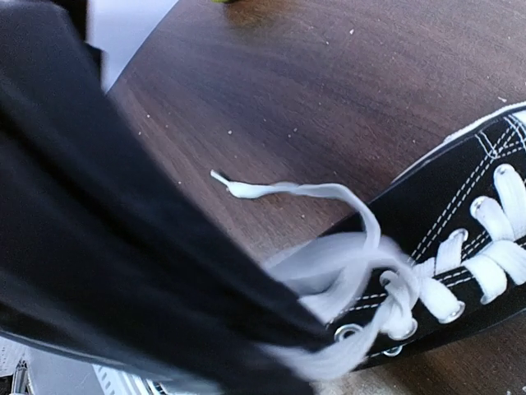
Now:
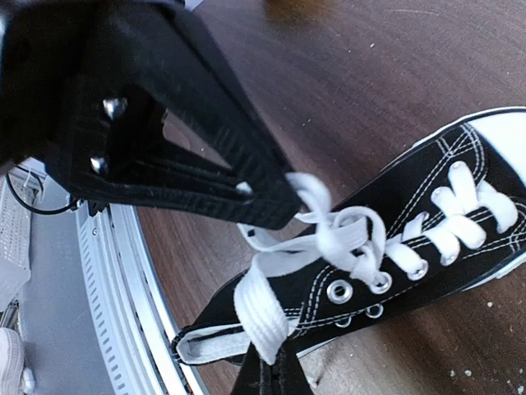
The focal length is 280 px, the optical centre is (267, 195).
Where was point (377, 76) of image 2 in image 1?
[365, 65]
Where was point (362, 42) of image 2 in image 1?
[340, 30]
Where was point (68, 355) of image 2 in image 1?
out of view
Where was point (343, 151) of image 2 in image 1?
[343, 160]
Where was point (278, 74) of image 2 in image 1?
[250, 83]
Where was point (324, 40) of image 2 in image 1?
[296, 36]
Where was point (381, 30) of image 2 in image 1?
[358, 13]
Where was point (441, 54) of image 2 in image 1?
[432, 29]
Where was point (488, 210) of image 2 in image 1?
out of view
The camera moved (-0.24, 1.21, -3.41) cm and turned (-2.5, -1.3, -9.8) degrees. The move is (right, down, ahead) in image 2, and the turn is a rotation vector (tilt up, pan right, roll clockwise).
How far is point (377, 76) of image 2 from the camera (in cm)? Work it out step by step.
Same point in image 1: (365, 65)
Lens distortion: too large to triangulate
Depth ≈ 19.9 cm
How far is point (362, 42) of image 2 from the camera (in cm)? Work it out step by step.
Same point in image 1: (340, 30)
Lens distortion: too large to triangulate
Depth ≈ 21.7 cm
